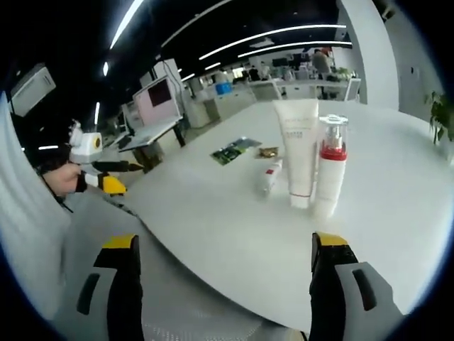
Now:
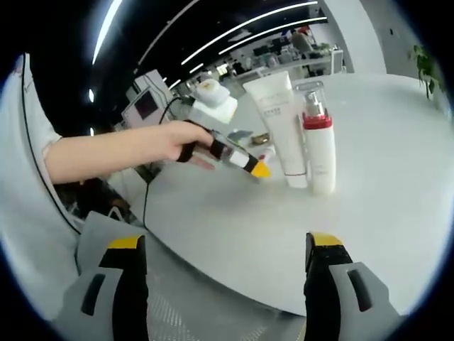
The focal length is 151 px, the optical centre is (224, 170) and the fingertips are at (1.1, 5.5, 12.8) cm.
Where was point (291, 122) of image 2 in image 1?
[309, 147]
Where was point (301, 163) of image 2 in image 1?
[308, 186]
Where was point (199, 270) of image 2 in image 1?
[188, 269]
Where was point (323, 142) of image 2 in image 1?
[335, 172]
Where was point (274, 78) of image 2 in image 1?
[303, 103]
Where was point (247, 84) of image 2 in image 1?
[276, 103]
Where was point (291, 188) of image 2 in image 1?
[293, 207]
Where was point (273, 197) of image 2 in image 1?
[273, 212]
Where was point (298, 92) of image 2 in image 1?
[323, 123]
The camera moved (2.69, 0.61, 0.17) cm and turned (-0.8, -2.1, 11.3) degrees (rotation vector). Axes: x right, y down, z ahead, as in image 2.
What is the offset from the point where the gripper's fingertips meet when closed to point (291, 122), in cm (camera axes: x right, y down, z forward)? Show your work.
Match in image 1: (309, 147)
Lens distortion: too large to triangulate
Estimated depth ≈ 17.4 cm
Right of the camera ≈ 8.6 cm
Down from the camera ≈ -6.2 cm
Offset = (right, down, depth) - fingertips = (8.6, -6.2, 17.4) - (1.1, 5.5, 12.8) = (7.5, -11.7, 4.6) cm
Would closing now pinch that exact spot? no
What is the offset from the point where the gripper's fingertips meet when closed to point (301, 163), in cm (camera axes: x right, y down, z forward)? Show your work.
Match in image 1: (308, 186)
Lens distortion: too large to triangulate
Estimated depth ≈ 20.8 cm
Right of the camera ≈ 11.7 cm
Down from the camera ≈ -1.1 cm
Offset = (right, down, depth) - fingertips = (11.7, -1.1, 20.8) - (1.1, 5.5, 12.8) = (10.6, -6.6, 8.0) cm
Would closing now pinch that exact spot? no
